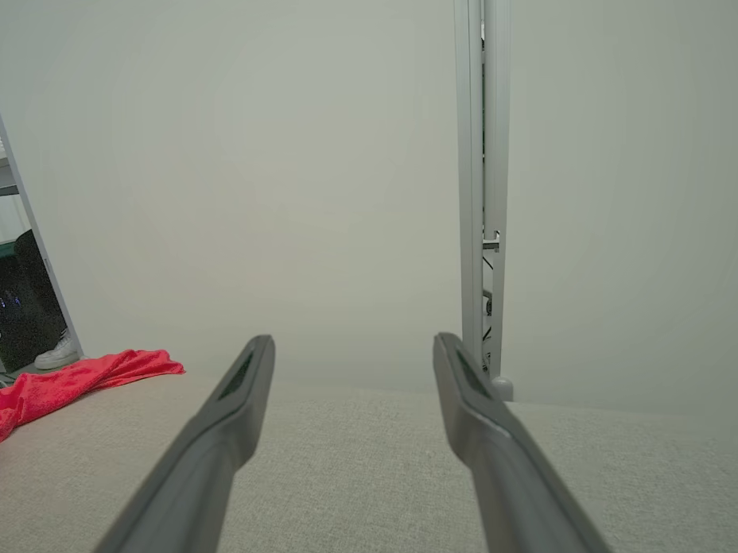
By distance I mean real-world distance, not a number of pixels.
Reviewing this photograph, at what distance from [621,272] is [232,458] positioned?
2.062 feet

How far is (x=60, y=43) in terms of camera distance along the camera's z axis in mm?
679

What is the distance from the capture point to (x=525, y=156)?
56.7 centimetres

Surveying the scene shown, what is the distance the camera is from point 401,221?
2.090 ft

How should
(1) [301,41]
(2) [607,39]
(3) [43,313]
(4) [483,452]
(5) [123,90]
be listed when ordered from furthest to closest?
(3) [43,313]
(5) [123,90]
(1) [301,41]
(2) [607,39]
(4) [483,452]

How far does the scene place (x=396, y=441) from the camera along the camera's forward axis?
13.96 inches

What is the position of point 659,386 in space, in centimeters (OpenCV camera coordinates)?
(43.3, 16.5, 60.5)

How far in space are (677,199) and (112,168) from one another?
936mm

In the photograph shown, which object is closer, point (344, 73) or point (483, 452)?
point (483, 452)

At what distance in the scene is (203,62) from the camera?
2.066ft

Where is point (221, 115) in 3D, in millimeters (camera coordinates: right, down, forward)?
(-251, -273, 653)

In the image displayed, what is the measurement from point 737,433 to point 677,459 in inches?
3.25

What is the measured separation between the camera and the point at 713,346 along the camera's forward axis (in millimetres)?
566

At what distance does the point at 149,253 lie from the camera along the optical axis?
785 mm

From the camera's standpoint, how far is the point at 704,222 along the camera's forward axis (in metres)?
0.526

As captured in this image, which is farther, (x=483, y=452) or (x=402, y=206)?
(x=402, y=206)

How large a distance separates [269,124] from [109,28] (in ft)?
1.121

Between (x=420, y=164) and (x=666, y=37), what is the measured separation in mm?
329

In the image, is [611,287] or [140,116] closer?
[611,287]

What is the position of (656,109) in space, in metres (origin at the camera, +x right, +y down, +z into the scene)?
(0.359, -0.210, 0.505)

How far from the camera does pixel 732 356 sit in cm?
56.2

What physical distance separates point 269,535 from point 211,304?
1.942 ft

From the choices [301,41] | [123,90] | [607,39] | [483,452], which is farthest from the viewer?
[123,90]
